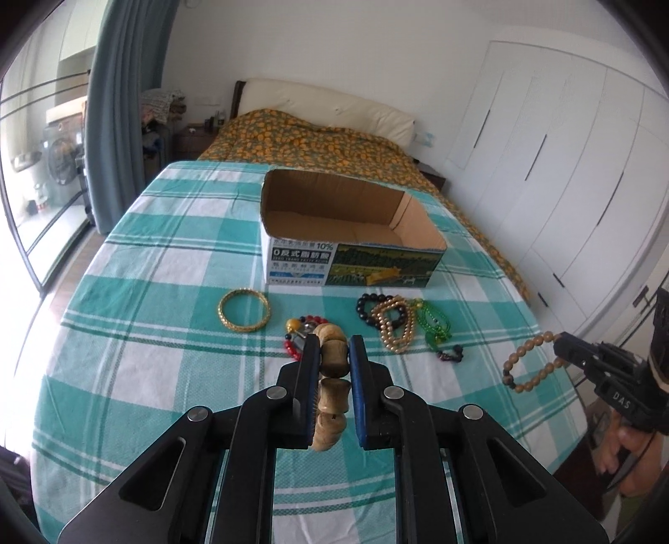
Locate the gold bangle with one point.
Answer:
(243, 309)

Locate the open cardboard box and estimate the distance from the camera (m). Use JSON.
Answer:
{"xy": [349, 268], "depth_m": 0.364}

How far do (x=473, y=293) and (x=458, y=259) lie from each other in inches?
4.33

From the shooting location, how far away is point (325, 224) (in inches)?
19.83

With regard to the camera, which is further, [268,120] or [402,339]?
[268,120]

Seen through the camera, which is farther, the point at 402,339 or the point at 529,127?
the point at 529,127

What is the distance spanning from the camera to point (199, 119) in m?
1.879

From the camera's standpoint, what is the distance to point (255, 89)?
172.6cm

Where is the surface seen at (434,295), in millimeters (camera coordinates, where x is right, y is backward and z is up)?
(181, -431, -32)

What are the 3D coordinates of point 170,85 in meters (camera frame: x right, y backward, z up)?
(-1.514, -1.548, 1.799)

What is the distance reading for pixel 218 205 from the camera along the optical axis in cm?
47.1

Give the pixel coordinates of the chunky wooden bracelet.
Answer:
(332, 377)

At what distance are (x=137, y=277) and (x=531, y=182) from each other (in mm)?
2469

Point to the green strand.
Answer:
(432, 324)

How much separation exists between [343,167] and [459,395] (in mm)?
1689

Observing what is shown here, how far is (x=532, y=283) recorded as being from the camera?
162.8cm

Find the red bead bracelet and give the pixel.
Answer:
(301,334)

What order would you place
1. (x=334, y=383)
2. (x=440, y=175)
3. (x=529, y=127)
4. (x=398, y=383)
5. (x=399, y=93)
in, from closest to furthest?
(x=334, y=383) < (x=398, y=383) < (x=529, y=127) < (x=399, y=93) < (x=440, y=175)

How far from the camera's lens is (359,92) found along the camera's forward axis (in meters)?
1.992

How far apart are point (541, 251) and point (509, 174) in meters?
0.773

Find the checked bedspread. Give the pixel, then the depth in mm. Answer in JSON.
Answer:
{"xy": [146, 368], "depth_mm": 215}

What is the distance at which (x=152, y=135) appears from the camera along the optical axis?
145.4 centimetres

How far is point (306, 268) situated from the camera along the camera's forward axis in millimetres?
348
